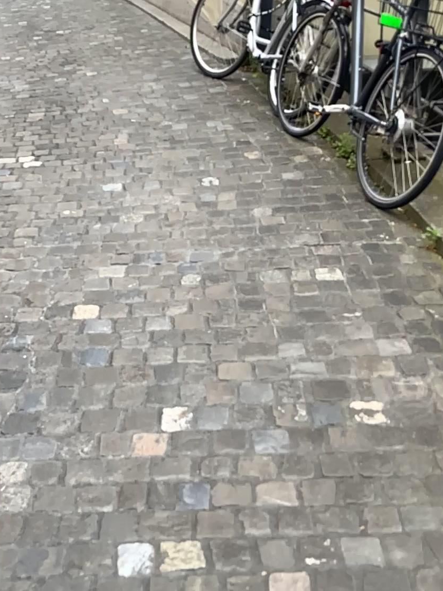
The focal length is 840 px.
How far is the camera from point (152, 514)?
200cm

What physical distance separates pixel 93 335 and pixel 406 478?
43.8 inches

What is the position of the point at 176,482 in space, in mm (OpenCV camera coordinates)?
(-112, 459, 2094)

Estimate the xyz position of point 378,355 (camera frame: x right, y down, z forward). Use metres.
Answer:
(0.48, 0.18, 2.59)

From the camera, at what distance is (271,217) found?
3.57m

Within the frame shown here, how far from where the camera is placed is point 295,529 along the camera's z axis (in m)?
1.95

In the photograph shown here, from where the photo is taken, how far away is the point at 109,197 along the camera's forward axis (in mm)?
3821

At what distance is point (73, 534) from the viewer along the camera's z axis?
6.35 ft

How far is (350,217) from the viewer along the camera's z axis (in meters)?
3.53

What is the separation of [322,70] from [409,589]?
3.11 m

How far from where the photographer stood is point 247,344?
8.76 feet

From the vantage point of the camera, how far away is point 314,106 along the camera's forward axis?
4366 millimetres

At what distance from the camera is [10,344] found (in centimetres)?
268

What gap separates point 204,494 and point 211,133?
2.91 metres

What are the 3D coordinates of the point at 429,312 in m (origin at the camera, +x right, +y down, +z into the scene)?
(0.69, 0.05, 2.82)
